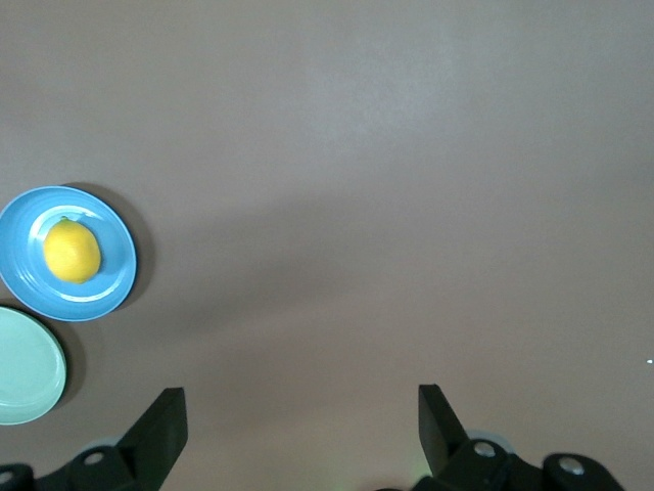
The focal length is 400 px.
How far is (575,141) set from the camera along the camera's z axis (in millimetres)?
548

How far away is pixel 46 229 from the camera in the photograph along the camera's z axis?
56.0 cm

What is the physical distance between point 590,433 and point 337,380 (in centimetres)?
43.9

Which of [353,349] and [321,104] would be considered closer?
[321,104]

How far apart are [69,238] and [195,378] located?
27.9 cm

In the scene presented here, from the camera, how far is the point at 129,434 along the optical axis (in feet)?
0.38

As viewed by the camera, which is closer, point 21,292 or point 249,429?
point 21,292

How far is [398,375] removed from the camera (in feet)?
2.06

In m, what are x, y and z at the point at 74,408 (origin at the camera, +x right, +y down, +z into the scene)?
(-0.416, 0.263, 0.638)

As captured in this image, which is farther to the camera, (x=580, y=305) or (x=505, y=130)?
(x=580, y=305)

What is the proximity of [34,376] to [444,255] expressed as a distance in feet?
2.16

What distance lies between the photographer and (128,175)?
1.815ft

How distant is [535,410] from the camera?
648 mm

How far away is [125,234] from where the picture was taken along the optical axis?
21.90 inches

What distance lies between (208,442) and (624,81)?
82.4 centimetres

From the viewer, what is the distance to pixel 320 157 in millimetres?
550

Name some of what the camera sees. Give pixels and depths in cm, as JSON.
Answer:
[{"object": "blue plate", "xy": [112, 292], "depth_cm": 57.6}]

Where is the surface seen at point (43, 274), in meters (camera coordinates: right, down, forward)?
(-0.417, 0.040, 0.571)
